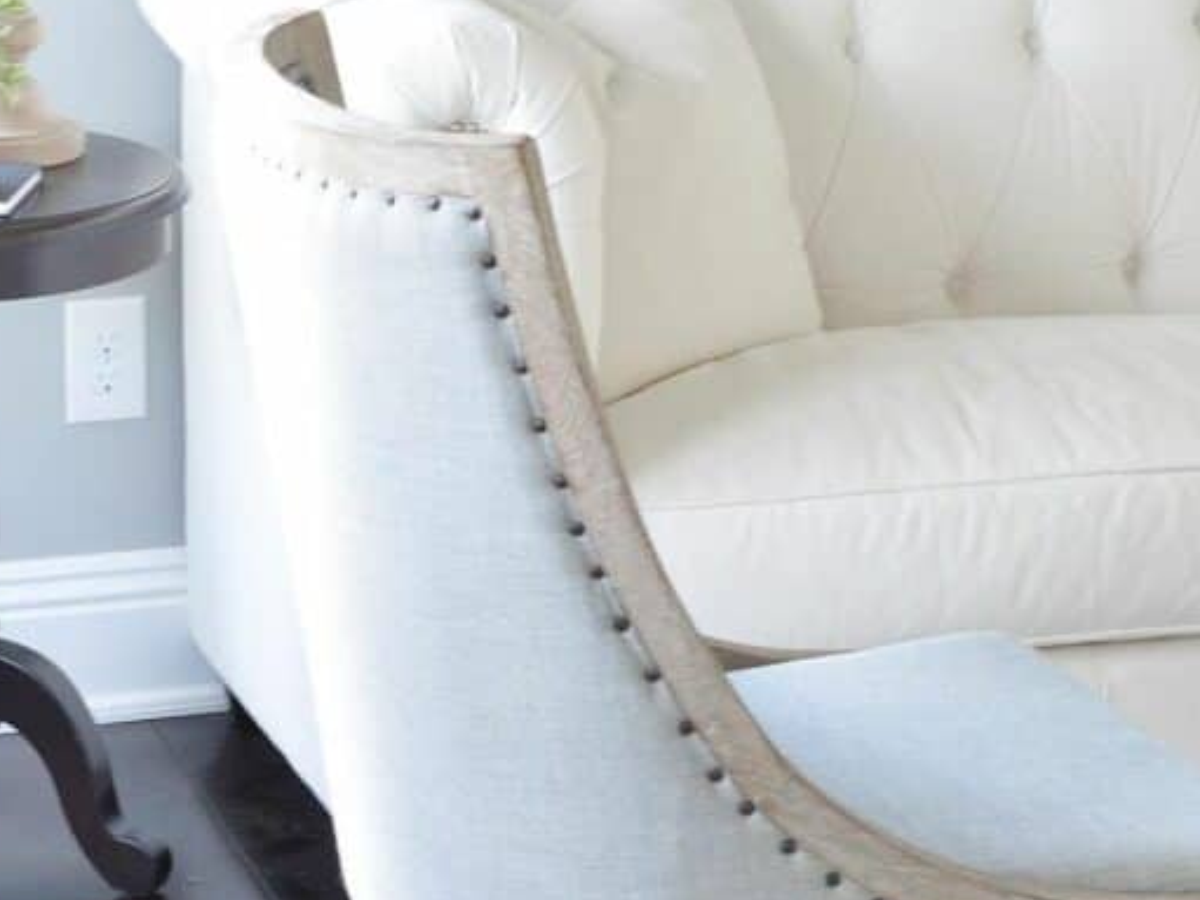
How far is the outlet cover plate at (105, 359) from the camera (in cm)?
345.5
